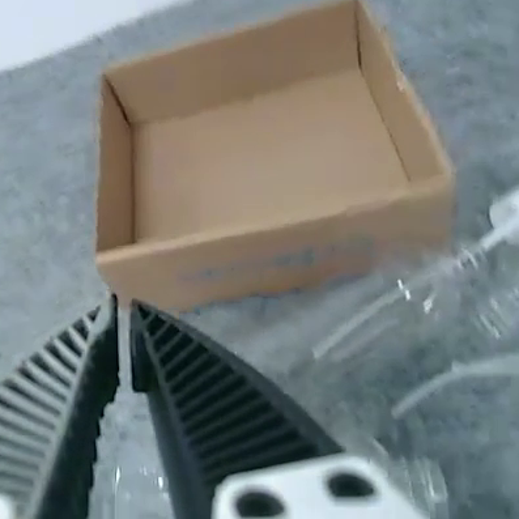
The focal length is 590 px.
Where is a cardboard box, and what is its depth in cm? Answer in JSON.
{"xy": [273, 158], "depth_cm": 38.0}
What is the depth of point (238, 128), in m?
0.407
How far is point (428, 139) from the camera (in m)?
0.288
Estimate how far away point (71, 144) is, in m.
0.434
